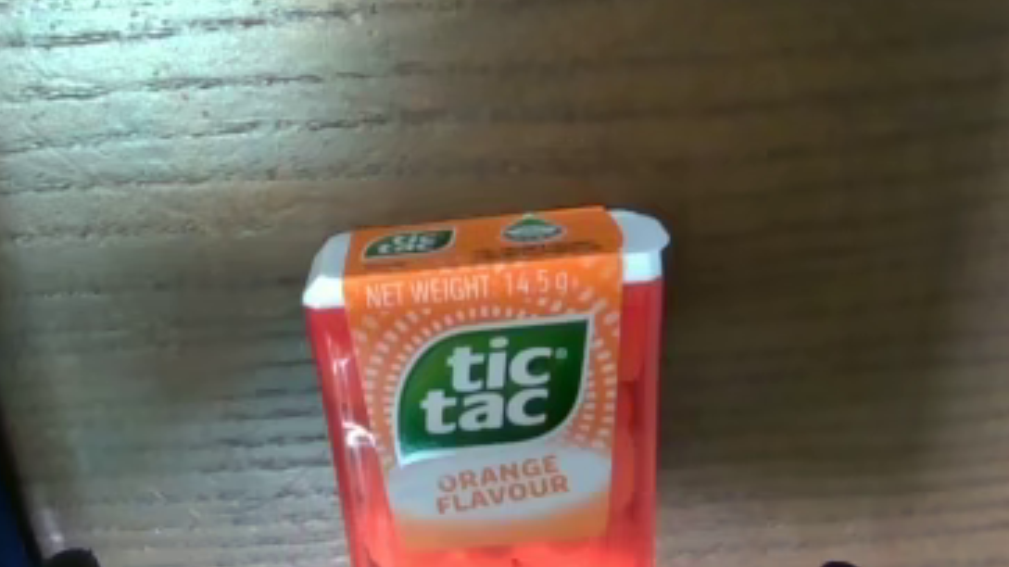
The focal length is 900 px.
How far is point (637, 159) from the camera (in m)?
0.106
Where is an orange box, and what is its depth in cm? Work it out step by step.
Location: (485, 318)
Opposite edges: (339, 475), (655, 453)
Size in the image = sqrt((655 - 339)^2 + (475 - 453)^2) = 317 px
Actual size ≈ 3.5 cm
Distance = focal length * actual size / size in the image = 900 * 3.5 / 317 = 9.9 cm
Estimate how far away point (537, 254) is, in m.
0.094
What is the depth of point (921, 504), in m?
0.126
